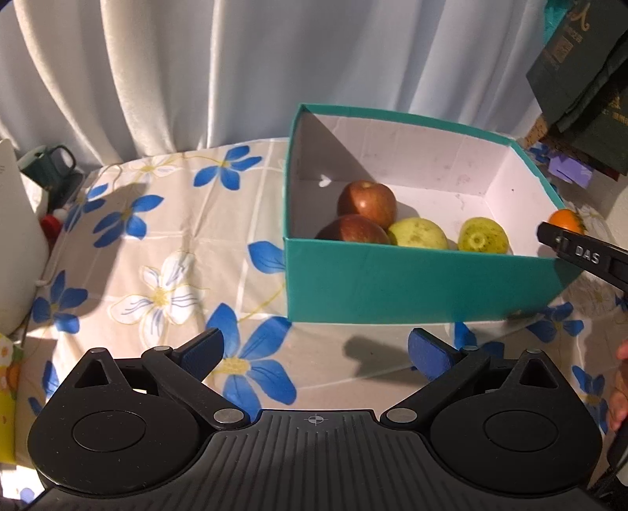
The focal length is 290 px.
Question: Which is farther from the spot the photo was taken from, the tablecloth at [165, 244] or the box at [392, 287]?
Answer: tablecloth

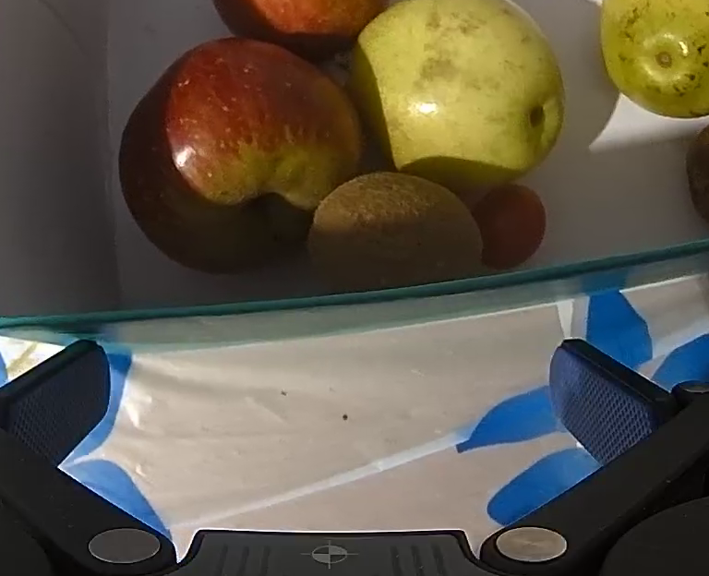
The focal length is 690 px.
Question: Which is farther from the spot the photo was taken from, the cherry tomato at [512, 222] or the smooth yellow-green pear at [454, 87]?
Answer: cherry tomato

